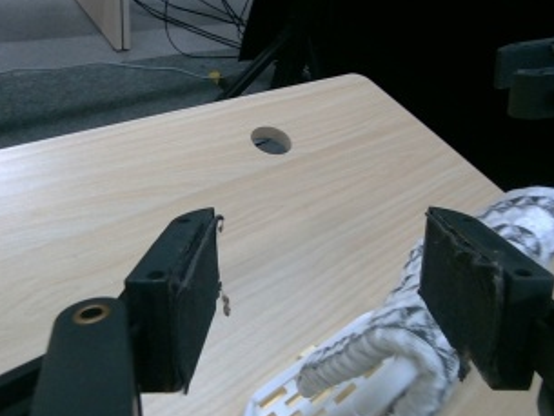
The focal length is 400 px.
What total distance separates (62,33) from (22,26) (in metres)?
0.14

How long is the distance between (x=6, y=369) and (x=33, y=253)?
0.285 ft

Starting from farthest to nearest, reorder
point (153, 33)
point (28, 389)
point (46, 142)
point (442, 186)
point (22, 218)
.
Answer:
point (153, 33)
point (442, 186)
point (46, 142)
point (22, 218)
point (28, 389)

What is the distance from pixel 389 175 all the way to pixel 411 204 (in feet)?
0.16

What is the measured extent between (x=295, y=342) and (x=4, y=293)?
214 mm

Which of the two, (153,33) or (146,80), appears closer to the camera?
(146,80)

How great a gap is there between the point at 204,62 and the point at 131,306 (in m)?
1.74

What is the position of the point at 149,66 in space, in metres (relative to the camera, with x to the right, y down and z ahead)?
(-0.493, -0.552, 1.547)

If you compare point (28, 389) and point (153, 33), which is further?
point (153, 33)

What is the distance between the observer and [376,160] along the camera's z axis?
495 millimetres

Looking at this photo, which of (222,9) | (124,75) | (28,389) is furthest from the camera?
(222,9)

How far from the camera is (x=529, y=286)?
6.5cm

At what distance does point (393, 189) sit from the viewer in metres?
0.47

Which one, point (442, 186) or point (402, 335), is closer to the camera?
point (402, 335)

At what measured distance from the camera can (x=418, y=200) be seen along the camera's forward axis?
0.47 m

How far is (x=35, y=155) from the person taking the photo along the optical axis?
36.5 cm

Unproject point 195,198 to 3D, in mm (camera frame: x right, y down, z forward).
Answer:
(-78, -9, 381)

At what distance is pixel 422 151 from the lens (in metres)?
0.54

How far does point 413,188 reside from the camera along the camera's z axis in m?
0.48

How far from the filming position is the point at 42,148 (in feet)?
1.23

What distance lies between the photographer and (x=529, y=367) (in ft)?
0.22

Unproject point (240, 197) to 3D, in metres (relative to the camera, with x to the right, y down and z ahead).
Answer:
(-0.036, -0.011, 0.397)

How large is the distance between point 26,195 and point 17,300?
9.8 centimetres
